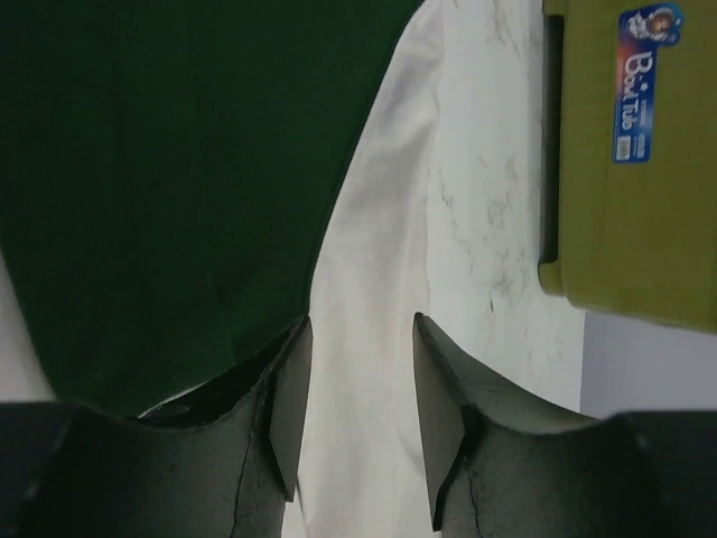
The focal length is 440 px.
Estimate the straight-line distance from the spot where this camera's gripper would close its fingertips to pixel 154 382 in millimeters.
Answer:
85

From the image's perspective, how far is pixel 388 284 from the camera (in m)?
0.280

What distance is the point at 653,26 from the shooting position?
34.2 centimetres

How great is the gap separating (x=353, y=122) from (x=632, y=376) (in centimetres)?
63.5

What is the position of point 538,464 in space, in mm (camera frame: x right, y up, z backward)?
(19, -21, -48)

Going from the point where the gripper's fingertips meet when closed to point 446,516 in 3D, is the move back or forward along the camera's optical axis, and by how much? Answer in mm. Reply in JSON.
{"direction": "back", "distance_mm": 60}

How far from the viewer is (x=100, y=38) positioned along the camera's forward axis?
5.66 inches

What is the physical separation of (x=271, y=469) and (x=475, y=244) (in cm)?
29.8

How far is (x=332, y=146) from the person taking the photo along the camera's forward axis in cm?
21.7

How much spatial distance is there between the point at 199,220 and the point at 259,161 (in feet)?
0.122

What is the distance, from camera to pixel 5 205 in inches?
5.21

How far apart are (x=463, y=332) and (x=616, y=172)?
0.198 meters

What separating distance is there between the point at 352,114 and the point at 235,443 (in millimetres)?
192

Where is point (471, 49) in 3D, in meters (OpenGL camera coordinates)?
(0.078, 0.163, -0.322)

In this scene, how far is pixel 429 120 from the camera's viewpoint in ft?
0.901

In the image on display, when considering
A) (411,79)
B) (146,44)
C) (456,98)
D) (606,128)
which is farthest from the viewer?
(606,128)

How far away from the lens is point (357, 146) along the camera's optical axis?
244 mm

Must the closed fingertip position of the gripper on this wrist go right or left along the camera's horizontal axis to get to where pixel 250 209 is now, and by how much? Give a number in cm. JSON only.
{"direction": "left", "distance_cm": 4.7}

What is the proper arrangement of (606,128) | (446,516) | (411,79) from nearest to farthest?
(446,516) → (411,79) → (606,128)

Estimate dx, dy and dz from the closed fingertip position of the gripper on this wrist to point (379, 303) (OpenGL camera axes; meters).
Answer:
(0.011, -0.002, -0.126)

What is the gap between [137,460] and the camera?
43 mm

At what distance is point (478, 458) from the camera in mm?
63

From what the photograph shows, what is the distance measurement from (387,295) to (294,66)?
14.4 cm

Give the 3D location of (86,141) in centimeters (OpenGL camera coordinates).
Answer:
(-9.3, 4.3, -14.5)

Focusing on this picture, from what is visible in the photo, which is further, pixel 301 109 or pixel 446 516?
pixel 301 109

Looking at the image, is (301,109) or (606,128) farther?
(606,128)
